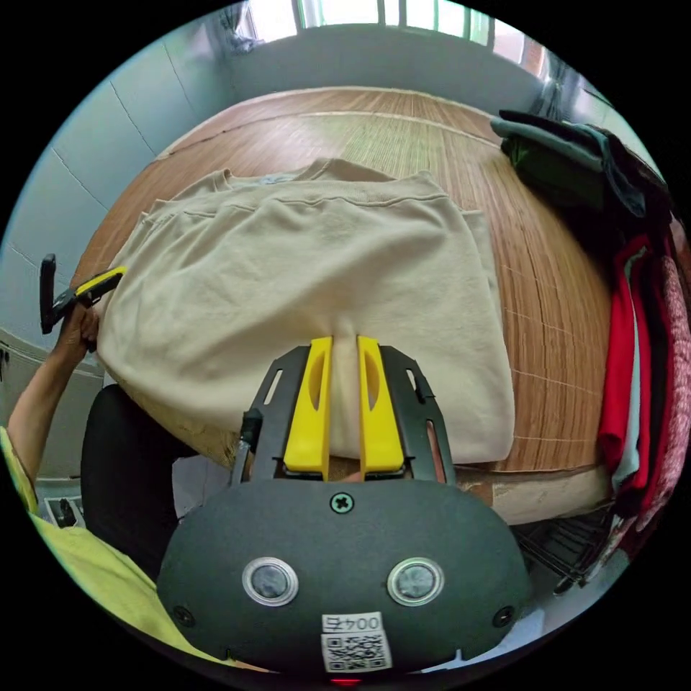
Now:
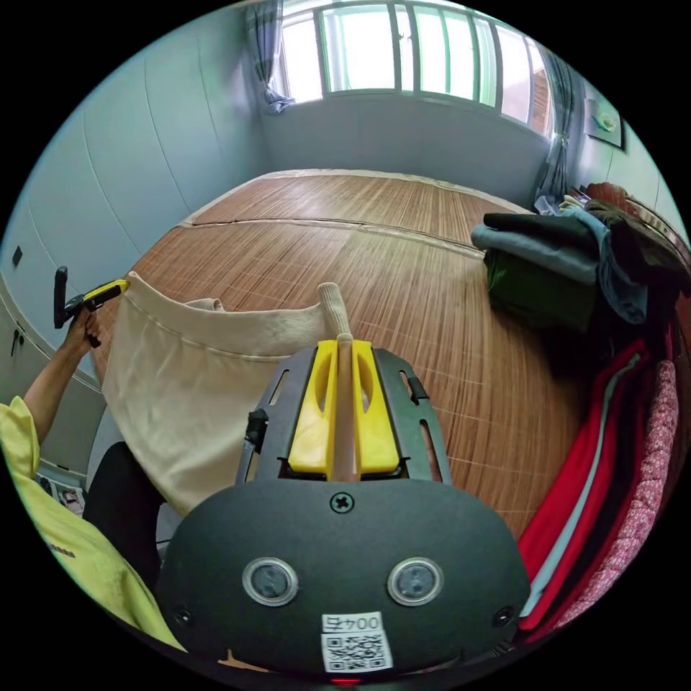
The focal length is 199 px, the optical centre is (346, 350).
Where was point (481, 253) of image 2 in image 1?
[497, 144]
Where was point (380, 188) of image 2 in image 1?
[377, 96]
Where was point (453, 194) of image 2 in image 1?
[452, 107]
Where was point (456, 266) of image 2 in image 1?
[479, 148]
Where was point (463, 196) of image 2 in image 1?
[463, 110]
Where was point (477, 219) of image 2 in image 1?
[483, 124]
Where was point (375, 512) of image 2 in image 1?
on the gripper
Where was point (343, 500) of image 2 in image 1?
on the gripper
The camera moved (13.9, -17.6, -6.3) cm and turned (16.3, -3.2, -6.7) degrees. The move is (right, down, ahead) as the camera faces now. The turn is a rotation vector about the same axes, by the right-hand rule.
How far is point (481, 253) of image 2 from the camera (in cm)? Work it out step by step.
Same point in image 1: (497, 144)
Lens distortion: too large to triangulate
Depth by eye: about 50.1 cm
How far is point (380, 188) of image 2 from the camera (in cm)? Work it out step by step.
Same point in image 1: (377, 96)
Lens distortion: too large to triangulate
Depth by eye: about 79.1 cm
